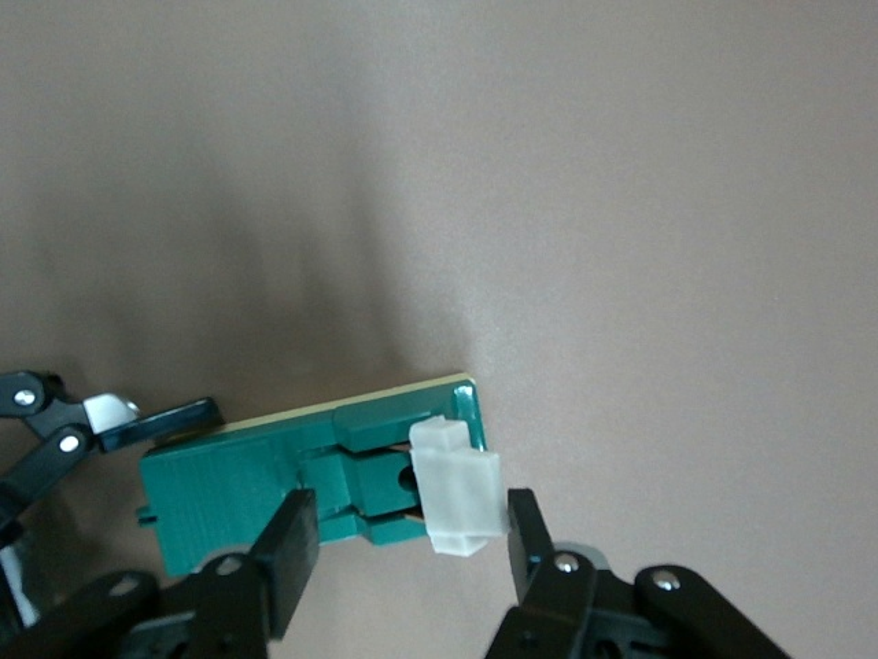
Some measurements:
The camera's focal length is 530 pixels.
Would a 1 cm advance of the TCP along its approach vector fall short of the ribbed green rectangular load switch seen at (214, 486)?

yep

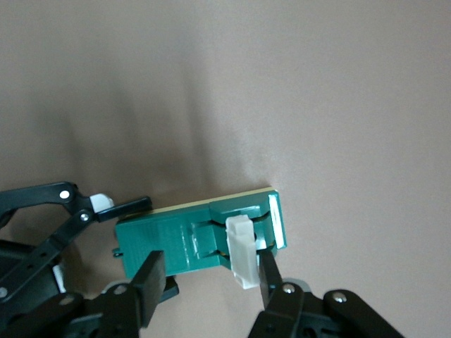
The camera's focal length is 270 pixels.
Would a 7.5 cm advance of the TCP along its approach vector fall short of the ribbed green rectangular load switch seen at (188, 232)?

nope

